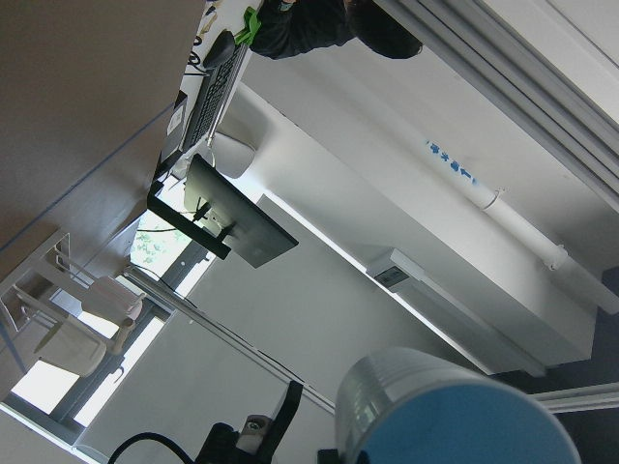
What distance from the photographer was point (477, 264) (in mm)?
2568

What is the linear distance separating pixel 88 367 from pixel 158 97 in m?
0.44

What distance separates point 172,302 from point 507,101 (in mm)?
1160

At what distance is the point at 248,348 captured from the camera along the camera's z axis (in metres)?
1.44

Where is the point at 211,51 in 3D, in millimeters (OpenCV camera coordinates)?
(-239, -444, 1089)

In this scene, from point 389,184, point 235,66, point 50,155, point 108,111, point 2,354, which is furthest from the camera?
point 389,184

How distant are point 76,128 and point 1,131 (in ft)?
0.41

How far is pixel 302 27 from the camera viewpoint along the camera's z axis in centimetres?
132.8

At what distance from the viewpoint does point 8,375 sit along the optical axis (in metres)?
1.01

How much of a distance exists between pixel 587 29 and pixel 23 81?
2.44 meters

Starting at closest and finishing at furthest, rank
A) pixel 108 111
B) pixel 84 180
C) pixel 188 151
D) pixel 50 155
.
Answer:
pixel 50 155 → pixel 108 111 → pixel 84 180 → pixel 188 151

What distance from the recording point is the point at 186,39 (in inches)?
24.52

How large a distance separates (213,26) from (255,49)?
0.36m

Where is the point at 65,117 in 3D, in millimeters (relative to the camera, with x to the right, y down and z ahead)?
(-259, -124, 476)

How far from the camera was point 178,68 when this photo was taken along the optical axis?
67.2 centimetres

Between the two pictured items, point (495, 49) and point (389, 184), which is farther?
point (389, 184)

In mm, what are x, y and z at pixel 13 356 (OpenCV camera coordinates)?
(-629, 258, 947)

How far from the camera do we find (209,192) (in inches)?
44.83

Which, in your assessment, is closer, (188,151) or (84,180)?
(84,180)

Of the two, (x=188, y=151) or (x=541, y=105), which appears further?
(x=188, y=151)

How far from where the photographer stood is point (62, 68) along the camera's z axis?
0.41 meters

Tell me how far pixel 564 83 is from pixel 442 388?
39.7cm

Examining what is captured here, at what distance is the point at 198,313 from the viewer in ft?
4.64
